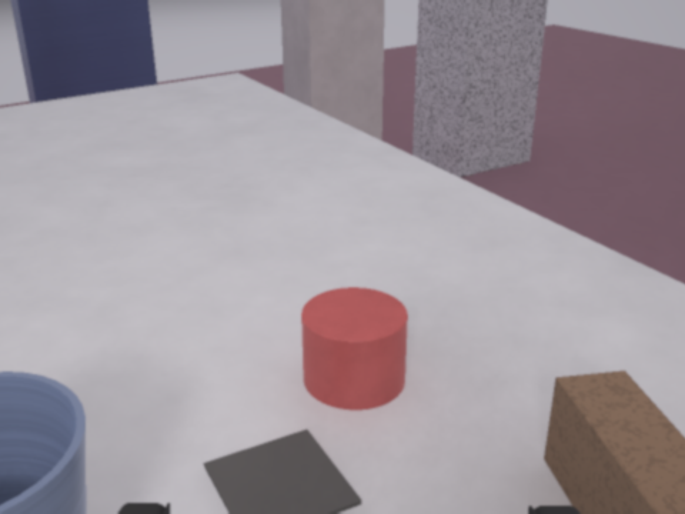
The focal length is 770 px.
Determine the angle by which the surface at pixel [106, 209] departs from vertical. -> 90°
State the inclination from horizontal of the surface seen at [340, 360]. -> 90°
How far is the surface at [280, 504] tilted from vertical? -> 90°
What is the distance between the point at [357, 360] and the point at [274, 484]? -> 7.5 cm
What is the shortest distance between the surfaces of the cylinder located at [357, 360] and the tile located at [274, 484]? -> 2.4 cm
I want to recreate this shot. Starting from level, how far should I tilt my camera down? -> 26°
